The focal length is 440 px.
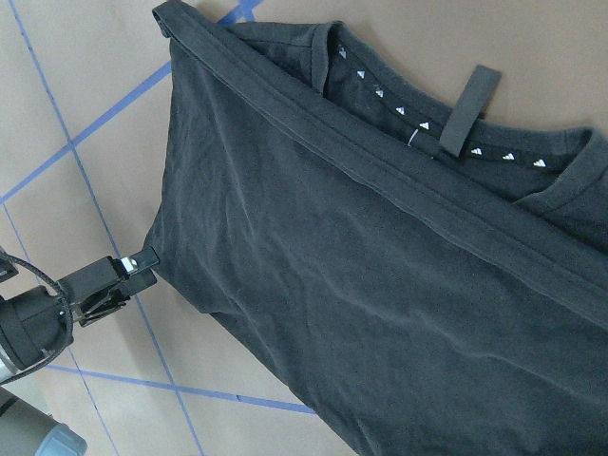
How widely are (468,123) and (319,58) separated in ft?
0.385

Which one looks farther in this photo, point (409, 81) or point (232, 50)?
point (232, 50)

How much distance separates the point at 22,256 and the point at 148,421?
456 millimetres

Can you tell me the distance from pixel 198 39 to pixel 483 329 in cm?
33.1

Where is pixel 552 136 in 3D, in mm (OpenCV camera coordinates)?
(141, -51, 250)

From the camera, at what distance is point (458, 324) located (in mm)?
316

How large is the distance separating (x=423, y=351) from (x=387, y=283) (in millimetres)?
64

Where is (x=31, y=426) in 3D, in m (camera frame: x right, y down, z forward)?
(-0.334, 0.244, 0.533)

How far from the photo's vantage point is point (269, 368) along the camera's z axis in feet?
1.618

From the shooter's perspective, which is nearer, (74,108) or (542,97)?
(542,97)

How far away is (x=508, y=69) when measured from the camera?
258mm

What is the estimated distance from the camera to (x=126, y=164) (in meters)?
0.555

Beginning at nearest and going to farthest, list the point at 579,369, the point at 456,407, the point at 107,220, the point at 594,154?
the point at 594,154
the point at 579,369
the point at 456,407
the point at 107,220

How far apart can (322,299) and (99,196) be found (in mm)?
397

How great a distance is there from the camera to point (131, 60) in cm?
47.8

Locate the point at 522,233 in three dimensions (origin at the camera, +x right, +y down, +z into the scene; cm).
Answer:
(13.0, 0.4, 26.2)

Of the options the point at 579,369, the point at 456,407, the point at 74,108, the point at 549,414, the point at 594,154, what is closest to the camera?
the point at 594,154

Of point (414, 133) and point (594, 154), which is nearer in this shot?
point (594, 154)

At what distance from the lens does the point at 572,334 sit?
10.49 inches

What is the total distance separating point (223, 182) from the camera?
44.6cm

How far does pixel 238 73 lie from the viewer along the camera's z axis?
1.200ft

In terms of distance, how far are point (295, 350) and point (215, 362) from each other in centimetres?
17.4

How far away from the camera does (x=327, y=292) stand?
40.1cm
